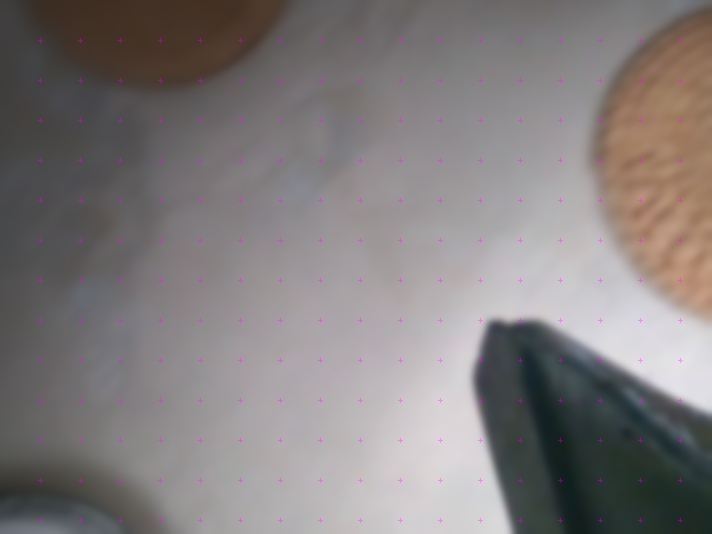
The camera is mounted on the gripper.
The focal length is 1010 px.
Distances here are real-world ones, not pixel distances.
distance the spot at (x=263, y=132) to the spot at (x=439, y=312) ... 81 millimeters
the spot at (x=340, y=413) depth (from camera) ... 330 millimeters
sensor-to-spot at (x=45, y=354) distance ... 318 millimeters
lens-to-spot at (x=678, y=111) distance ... 336 millimeters
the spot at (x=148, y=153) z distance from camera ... 320 millimeters
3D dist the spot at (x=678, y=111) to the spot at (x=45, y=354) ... 219 millimeters
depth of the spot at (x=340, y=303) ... 329 millimeters
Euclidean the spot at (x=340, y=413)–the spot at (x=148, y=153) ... 104 millimeters
